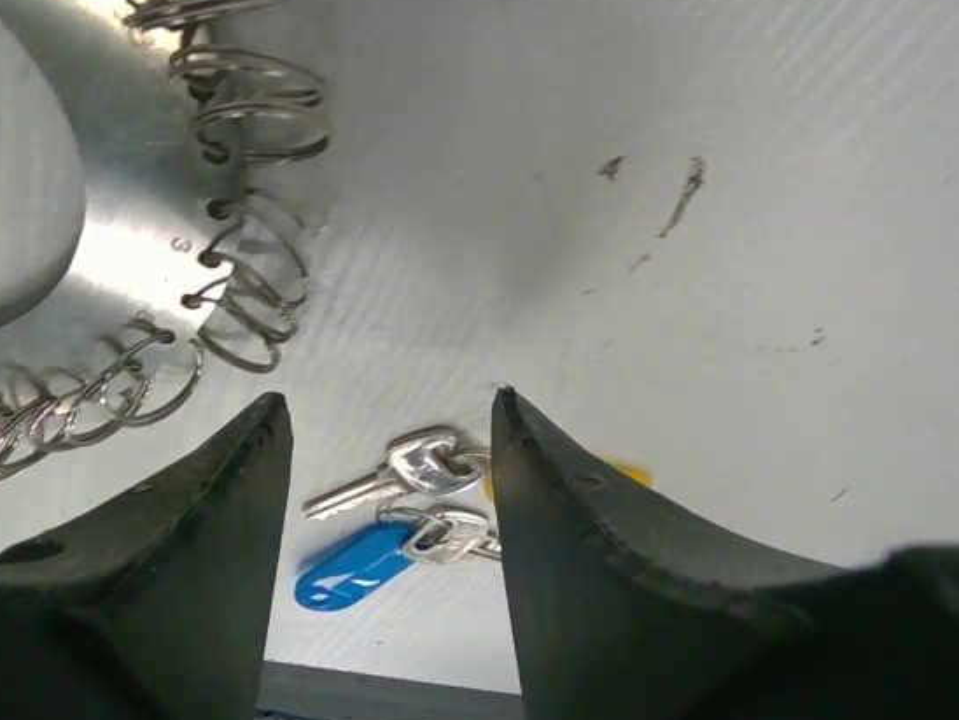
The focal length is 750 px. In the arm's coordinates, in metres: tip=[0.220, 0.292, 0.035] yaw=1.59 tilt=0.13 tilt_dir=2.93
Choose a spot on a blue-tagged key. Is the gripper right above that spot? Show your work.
Blue-tagged key: pixel (364, 559)
Going straight down, the gripper lands at: (379, 341)
Gap right in the image: about -0.005 m
Gap up in the image: about -0.086 m
Image right, in the arm's axes = (cos(yaw), sin(yaw)) = (cos(1.59), sin(1.59)) = (-0.019, 1.000)
Image up, in the arm's axes = (-sin(yaw), cos(yaw)) = (-1.000, -0.019)
Move = gap right * image right + gap up * image up = -0.005 * (-0.019, 1.000) + (-0.086) * (-1.000, -0.019) = (0.086, -0.003) m
Target = tip + move = (0.220, 0.292) + (0.086, -0.003) = (0.306, 0.289) m
Length of the move = sqrt(0.086^2 + (-0.003)^2) = 0.086 m
Lined up (within 0.02 m)? 0.086 >= 0.02, so no
